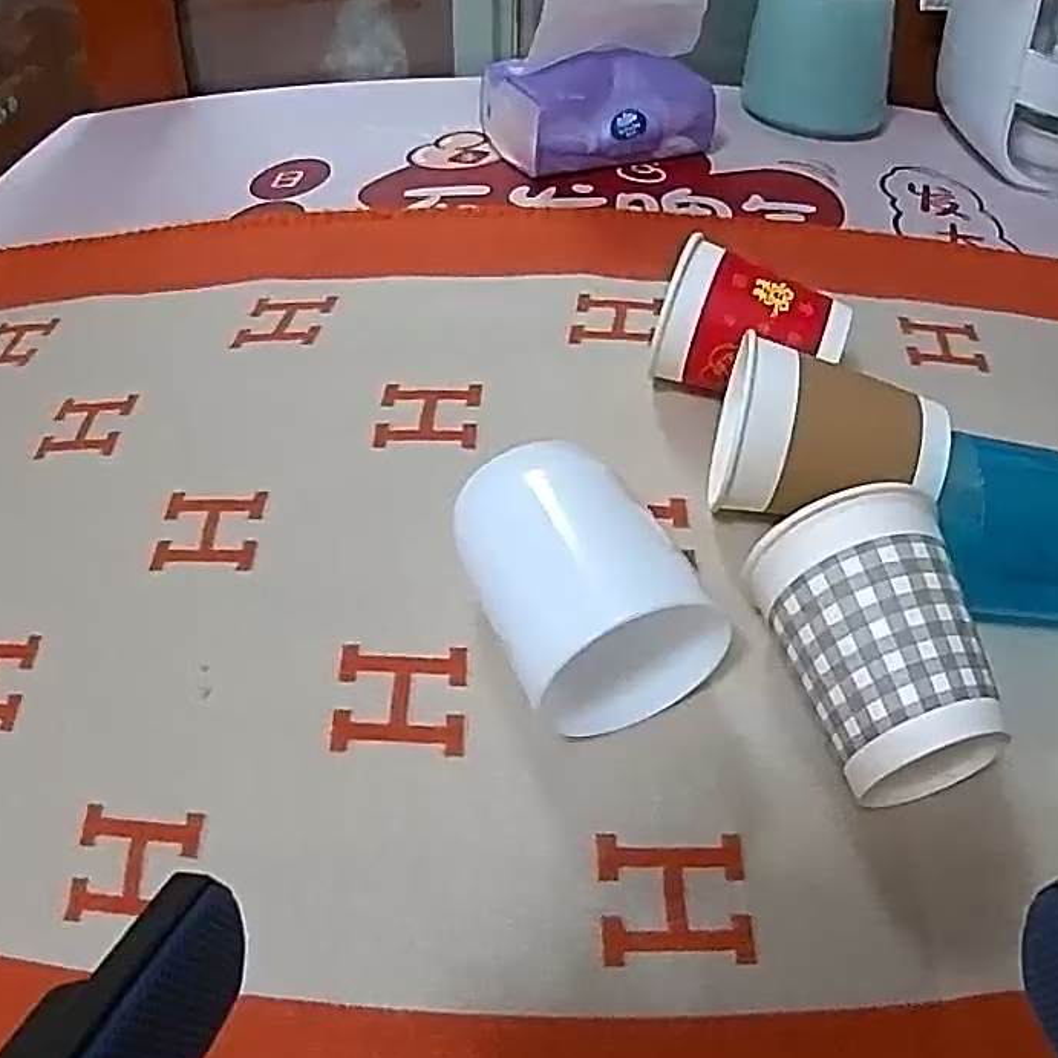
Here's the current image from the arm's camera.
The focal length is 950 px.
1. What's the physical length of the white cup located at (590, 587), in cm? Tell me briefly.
10.2 cm.
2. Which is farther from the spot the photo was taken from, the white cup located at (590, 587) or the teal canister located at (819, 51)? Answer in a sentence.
It's the teal canister.
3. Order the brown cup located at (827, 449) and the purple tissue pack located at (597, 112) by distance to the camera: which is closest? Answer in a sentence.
I'd say the brown cup.
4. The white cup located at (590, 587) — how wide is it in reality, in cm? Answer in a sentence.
I'd say 6.2 cm.
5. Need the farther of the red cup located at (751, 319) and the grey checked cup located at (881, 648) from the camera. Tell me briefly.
The red cup, I'd say.
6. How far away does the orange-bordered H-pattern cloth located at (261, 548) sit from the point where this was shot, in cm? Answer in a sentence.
The depth is 35.1 cm.
